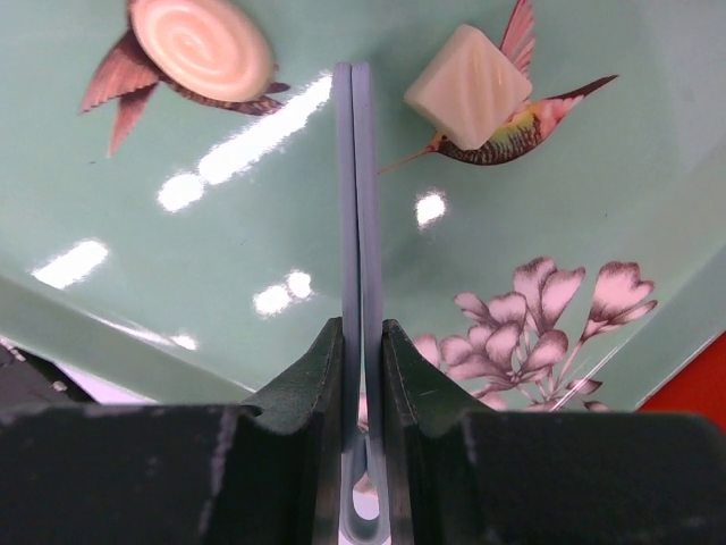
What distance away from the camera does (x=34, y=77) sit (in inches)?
5.15

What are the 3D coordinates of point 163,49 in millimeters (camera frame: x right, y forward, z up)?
(-54, 117, 60)

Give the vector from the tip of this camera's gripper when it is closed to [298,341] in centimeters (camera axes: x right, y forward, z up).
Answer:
(-2.6, 2.4, -0.9)

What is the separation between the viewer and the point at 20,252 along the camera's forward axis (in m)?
0.155

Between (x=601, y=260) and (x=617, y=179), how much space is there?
3.0cm

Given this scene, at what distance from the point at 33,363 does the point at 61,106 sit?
0.349 feet

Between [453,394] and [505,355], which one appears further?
[505,355]

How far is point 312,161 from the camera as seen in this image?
14.3cm

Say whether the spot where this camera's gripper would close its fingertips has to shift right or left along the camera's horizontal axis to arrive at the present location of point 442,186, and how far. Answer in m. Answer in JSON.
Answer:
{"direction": "right", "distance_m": 0.026}

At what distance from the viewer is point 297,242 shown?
155 mm

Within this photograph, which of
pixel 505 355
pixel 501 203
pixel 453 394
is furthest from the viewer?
pixel 505 355

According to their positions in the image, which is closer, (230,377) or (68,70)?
(68,70)

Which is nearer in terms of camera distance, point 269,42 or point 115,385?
point 269,42

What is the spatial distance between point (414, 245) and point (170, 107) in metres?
0.090

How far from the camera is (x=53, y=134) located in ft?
0.452

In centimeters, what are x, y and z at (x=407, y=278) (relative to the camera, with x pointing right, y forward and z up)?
(1.5, 16.2, -0.1)

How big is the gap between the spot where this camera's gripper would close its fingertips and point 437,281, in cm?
3.3

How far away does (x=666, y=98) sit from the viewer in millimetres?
136

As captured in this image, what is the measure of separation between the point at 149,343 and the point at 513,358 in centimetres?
14.4

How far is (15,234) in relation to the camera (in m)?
0.152

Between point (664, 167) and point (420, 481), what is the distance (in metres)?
0.143

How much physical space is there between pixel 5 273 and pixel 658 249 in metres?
0.236

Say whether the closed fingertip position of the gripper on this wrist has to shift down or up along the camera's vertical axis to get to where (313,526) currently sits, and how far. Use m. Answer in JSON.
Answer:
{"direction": "down", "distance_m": 0.024}

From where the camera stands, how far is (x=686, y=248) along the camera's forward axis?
0.521 ft

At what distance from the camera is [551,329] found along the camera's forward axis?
0.566ft

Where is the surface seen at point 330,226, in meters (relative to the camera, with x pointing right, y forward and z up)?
(-0.013, 0.153, 0.017)

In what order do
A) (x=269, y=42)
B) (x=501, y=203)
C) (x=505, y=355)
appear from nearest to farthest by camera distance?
(x=269, y=42) < (x=501, y=203) < (x=505, y=355)
